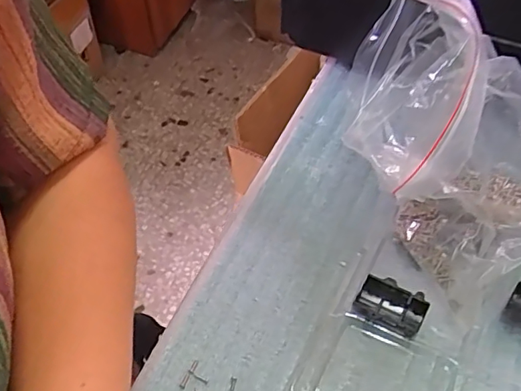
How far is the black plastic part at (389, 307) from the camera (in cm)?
30.3
